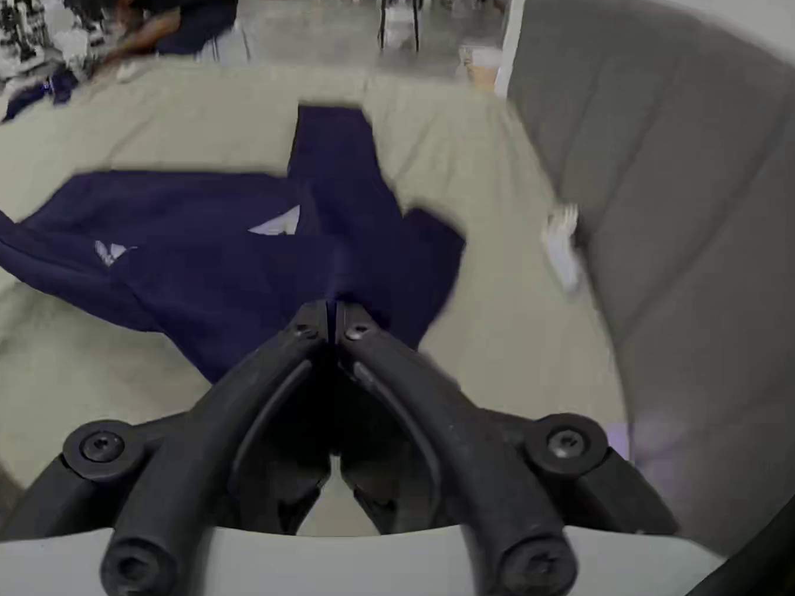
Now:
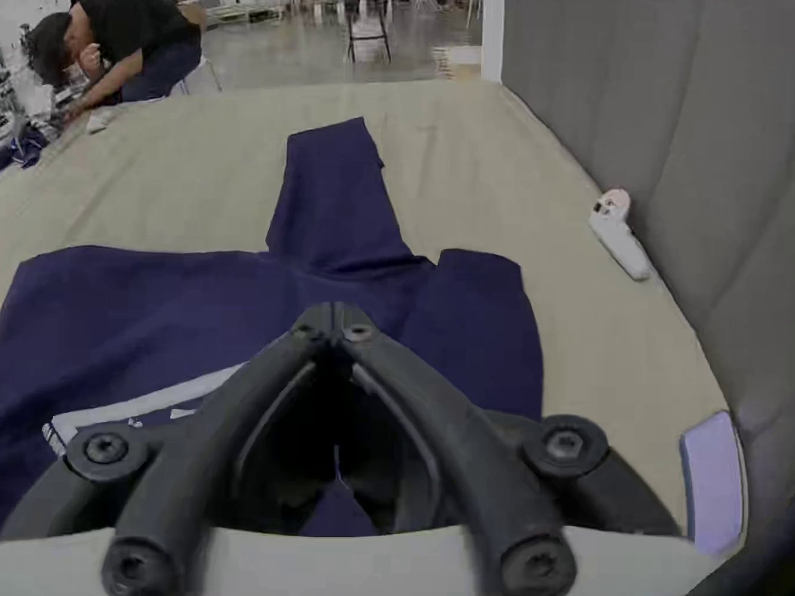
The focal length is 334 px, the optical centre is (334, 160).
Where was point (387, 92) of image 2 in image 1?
[397, 87]
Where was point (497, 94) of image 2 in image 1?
[496, 107]
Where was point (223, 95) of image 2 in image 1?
[249, 65]
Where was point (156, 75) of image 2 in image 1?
[190, 34]
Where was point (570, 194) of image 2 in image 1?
[530, 205]
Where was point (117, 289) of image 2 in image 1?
[134, 217]
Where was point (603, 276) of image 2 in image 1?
[537, 282]
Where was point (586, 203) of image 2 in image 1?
[541, 214]
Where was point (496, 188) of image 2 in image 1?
[466, 188]
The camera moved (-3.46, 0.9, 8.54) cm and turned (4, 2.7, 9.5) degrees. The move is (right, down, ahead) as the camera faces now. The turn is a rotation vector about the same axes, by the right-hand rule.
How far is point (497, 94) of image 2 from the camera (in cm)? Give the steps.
Match in image 1: (496, 107)
Lens distortion: too large to triangulate
Depth by eye ≈ 78.1 cm
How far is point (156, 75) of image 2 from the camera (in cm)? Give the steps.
Match in image 1: (190, 34)
Lens distortion: too large to triangulate
Depth by eye ≈ 117.5 cm
